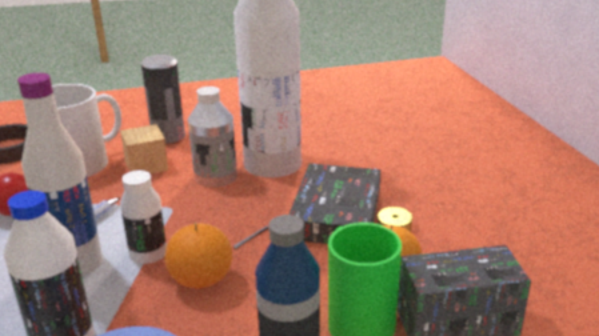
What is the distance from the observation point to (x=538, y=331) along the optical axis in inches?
26.41

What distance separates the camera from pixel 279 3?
862mm

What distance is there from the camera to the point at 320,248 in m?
0.812

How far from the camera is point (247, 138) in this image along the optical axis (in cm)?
95.6

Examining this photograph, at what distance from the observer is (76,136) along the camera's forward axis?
94.8 centimetres

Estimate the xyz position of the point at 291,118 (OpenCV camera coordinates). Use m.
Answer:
(-0.010, -0.071, 0.937)

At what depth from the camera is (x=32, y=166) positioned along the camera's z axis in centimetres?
70.9

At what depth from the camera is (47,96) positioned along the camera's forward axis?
690 mm

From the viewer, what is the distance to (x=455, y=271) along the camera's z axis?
0.645 m

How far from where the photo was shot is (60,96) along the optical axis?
1003mm
